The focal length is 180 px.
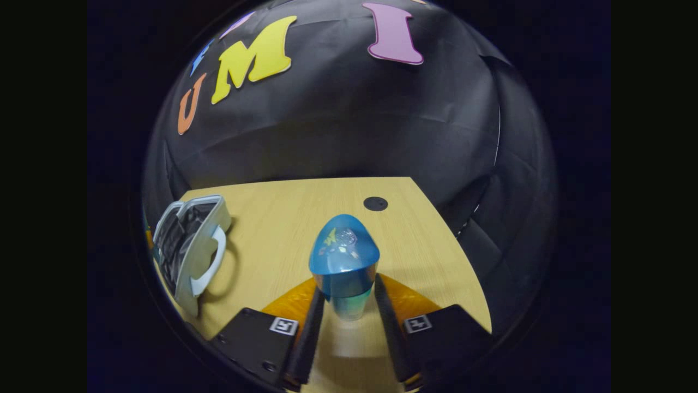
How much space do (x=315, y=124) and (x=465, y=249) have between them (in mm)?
874

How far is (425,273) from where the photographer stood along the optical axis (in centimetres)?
22.1

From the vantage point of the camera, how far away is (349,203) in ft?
1.29

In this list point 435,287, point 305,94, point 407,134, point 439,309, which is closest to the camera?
point 439,309

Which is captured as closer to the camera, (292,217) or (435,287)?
(435,287)

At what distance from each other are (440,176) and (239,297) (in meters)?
0.63

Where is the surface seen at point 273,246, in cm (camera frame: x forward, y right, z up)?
(27.9, -14.2, -9.8)

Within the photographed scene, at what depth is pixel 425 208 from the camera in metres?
0.37

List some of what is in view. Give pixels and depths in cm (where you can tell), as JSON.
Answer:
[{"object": "table", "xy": [283, 218], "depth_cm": 35.4}, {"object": "suitcase", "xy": [188, 246]}, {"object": "blue cap", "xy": [343, 262], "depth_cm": 8.4}]

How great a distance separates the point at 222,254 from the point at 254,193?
0.30 m

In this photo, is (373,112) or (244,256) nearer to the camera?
(244,256)

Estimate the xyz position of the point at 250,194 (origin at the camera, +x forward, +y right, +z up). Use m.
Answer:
(0.452, -0.305, 0.017)

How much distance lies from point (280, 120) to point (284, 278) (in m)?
0.44

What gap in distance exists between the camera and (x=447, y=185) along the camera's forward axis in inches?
20.79

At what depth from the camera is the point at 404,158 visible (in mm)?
478

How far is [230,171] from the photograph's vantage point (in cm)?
50.0

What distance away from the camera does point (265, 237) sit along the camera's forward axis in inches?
11.80

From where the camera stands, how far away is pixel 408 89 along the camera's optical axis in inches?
13.60
